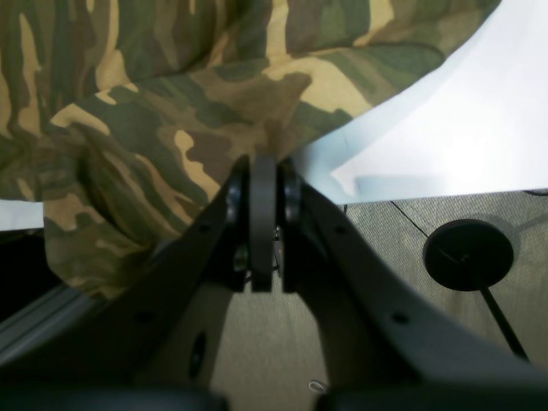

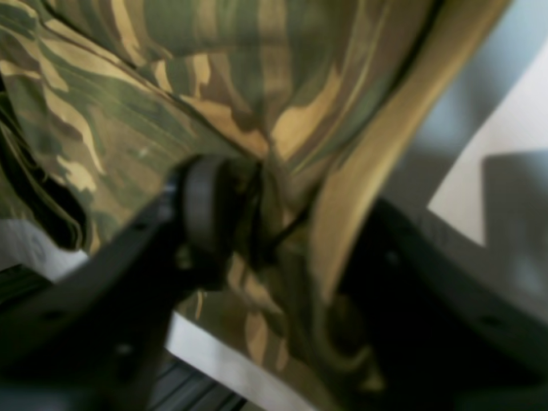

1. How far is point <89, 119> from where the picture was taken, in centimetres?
15.4
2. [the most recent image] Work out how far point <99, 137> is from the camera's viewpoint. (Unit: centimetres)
15.3
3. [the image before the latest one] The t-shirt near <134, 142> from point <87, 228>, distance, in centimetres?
6.9
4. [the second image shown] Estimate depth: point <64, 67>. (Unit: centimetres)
15.1
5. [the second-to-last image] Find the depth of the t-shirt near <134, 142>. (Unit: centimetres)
17.3
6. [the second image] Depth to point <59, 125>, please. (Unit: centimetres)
16.5
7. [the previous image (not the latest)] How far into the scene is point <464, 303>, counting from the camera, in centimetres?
86.5
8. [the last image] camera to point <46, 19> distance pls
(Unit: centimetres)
15.0
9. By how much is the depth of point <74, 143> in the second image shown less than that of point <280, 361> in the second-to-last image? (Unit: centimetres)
93.6
